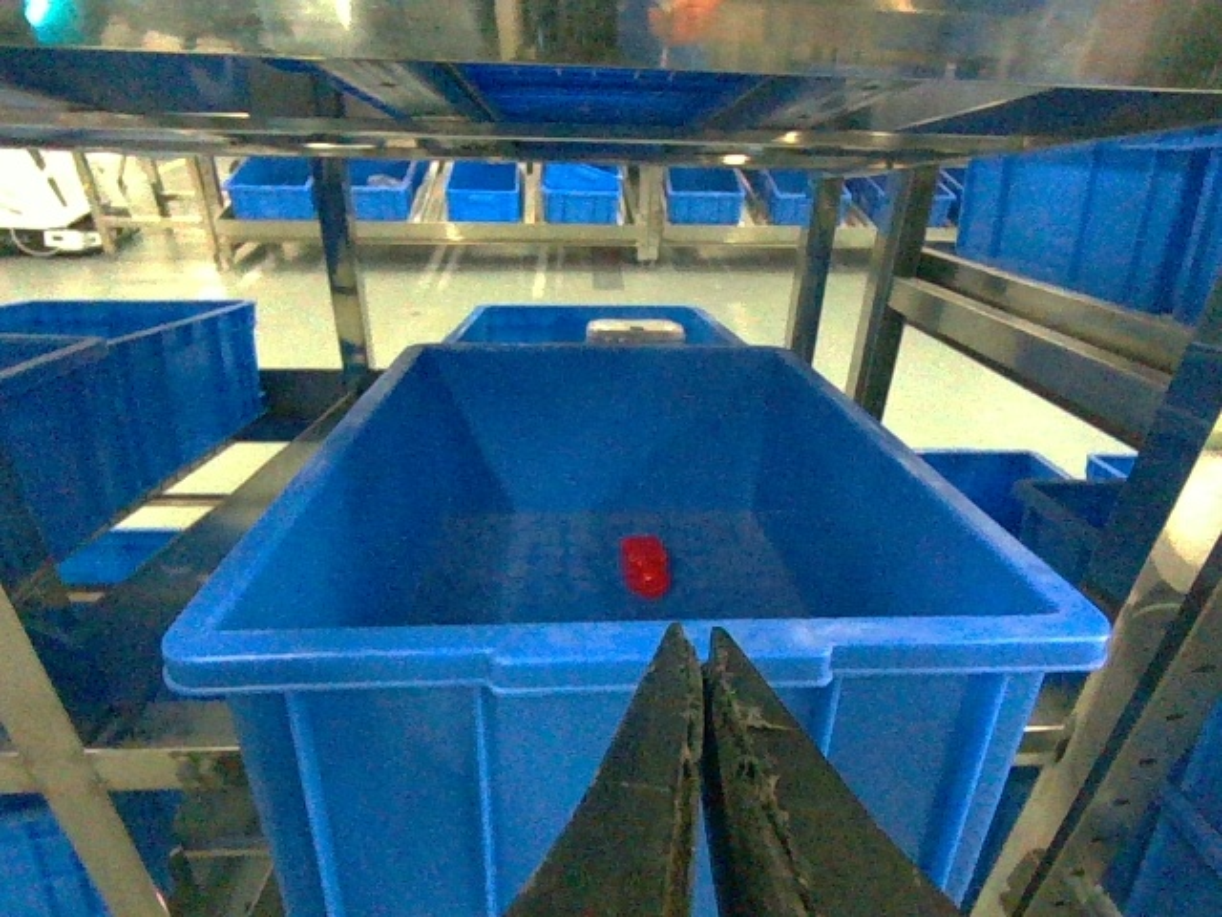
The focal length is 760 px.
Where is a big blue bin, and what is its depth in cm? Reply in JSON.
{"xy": [396, 725], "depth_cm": 28.0}
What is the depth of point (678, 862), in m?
0.067
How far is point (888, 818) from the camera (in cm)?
32.4
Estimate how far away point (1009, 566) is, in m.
0.338
